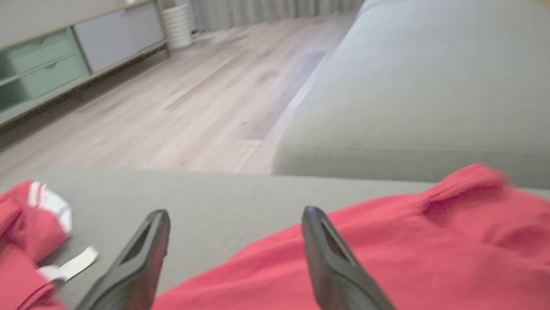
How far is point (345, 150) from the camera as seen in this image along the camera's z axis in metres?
0.510

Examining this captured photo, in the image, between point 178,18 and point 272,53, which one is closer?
point 272,53

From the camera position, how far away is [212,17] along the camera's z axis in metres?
3.724

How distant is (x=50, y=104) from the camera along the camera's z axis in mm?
2329

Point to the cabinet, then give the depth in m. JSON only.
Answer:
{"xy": [17, 79], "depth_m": 1.734}

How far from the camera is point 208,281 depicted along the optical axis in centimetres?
17.8

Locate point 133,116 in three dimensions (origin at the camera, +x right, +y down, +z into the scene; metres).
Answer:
(-0.795, -0.221, 1.790)

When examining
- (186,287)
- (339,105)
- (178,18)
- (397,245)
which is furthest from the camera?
(178,18)

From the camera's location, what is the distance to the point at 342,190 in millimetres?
346

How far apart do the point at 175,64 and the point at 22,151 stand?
4.568ft

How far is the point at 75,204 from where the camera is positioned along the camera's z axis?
38.4 centimetres

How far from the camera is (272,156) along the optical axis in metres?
1.179

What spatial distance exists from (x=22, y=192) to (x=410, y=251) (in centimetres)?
41.9

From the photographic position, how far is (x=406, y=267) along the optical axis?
0.202m

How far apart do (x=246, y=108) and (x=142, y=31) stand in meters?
1.554

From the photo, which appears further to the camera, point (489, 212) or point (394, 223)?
point (489, 212)

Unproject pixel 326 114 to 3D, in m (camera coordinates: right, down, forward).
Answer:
(0.083, -0.064, 0.567)

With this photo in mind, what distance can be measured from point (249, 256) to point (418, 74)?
0.523 metres
